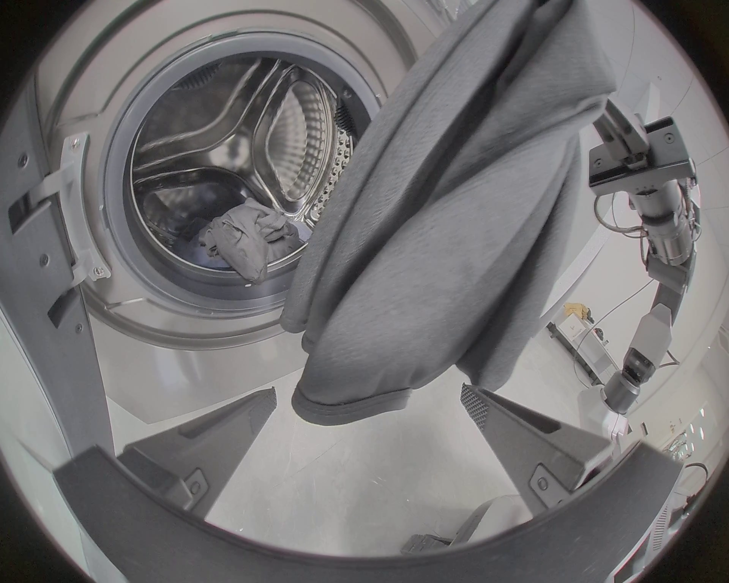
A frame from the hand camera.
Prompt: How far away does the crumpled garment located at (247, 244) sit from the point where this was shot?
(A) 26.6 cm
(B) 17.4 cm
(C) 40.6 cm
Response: (A)

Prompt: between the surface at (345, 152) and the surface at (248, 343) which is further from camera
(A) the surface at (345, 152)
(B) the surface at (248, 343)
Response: (A)

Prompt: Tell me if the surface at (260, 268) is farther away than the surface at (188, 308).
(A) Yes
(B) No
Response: (A)

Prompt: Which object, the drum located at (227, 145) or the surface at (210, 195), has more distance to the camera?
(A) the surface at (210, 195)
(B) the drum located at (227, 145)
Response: (A)

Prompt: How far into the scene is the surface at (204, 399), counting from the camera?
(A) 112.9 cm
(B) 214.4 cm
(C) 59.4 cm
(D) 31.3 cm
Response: (D)

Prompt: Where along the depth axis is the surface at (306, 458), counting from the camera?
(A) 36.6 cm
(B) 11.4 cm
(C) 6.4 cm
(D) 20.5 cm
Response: (A)

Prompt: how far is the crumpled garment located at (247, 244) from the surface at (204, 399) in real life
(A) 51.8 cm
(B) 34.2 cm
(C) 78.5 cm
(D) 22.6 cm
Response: (B)

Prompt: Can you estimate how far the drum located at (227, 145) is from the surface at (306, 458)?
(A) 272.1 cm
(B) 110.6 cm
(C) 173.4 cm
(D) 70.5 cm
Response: (D)

